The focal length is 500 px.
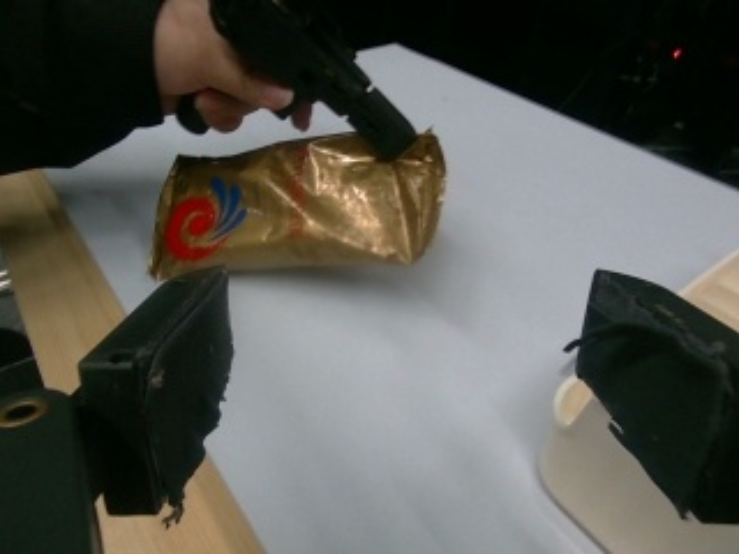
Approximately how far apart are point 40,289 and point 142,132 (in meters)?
0.215

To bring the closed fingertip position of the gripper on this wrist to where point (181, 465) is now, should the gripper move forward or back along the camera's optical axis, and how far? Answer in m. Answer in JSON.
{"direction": "back", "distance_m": 0.041}

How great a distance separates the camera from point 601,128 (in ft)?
5.750

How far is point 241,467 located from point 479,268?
0.688ft

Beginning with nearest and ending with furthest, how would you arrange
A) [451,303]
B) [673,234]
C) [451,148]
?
1. [451,303]
2. [673,234]
3. [451,148]

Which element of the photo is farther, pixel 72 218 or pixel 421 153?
pixel 72 218

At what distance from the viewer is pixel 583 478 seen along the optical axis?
20.3 cm

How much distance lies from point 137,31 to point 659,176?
1.492ft

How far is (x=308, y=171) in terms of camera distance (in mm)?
311

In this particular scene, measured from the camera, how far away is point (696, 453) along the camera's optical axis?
0.075m

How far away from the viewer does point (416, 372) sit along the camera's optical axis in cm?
28.8

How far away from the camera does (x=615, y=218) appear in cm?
42.1

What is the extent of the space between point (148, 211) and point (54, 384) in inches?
6.22

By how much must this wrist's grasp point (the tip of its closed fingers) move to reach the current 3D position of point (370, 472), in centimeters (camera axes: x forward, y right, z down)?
(12.8, -0.5, 8.7)

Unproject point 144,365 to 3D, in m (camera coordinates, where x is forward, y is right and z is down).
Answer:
(0.063, -0.028, 0.011)

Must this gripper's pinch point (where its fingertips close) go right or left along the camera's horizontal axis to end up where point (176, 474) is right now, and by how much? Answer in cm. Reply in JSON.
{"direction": "left", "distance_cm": 3.3}

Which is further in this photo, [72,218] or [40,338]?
[72,218]

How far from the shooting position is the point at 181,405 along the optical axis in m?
0.072

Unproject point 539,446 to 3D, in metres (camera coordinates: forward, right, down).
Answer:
(0.256, 0.086, 0.086)

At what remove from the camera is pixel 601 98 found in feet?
5.391

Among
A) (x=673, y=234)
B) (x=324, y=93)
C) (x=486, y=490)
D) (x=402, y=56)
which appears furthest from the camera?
(x=402, y=56)

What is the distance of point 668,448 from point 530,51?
1.575 meters

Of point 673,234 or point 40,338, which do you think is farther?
point 673,234

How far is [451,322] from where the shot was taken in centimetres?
31.9

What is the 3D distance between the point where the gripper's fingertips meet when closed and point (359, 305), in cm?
21.4

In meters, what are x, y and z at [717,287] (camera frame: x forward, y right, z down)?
(0.286, 0.195, 0.006)

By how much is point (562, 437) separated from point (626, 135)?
1982mm
